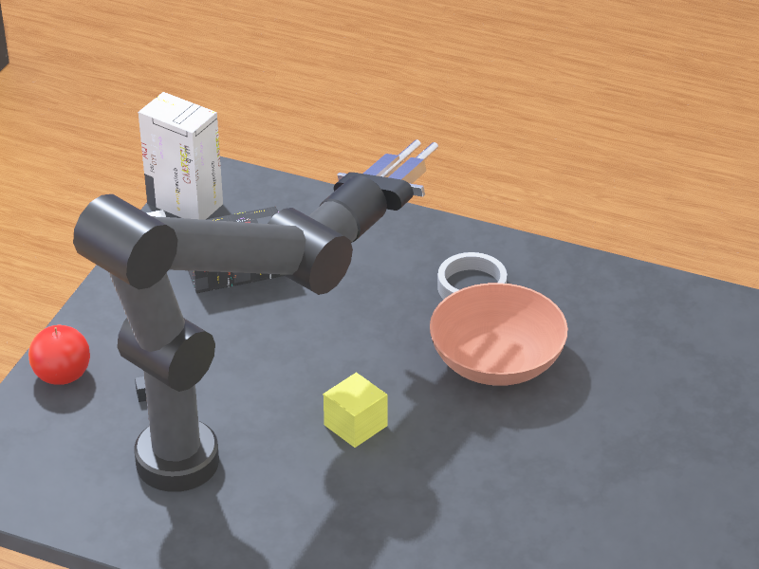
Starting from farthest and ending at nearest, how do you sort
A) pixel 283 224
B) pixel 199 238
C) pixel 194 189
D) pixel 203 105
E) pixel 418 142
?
pixel 203 105 → pixel 194 189 → pixel 418 142 → pixel 283 224 → pixel 199 238

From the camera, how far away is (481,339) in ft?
8.765

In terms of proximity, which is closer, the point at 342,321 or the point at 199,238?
the point at 199,238

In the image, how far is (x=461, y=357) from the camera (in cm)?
264.2

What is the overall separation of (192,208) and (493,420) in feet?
1.889

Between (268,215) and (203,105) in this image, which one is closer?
(268,215)

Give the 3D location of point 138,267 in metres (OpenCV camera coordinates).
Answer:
(-0.262, -0.018, 2.199)

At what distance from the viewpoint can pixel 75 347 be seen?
2.577 metres

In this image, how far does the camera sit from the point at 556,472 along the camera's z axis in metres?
2.490

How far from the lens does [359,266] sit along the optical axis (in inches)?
110.00

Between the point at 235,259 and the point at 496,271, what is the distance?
0.546m

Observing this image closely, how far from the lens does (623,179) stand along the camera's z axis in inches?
160.78

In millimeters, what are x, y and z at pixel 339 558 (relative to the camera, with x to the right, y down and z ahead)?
(-48, 323, 2384)

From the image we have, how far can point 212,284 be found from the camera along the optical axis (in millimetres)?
2749

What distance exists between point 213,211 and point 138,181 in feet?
4.029

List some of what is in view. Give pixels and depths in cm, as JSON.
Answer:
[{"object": "block", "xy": [355, 410], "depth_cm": 249.4}, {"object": "box", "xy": [181, 157], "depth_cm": 280.3}]

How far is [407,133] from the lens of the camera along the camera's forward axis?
13.807 ft

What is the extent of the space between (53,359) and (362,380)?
395 millimetres
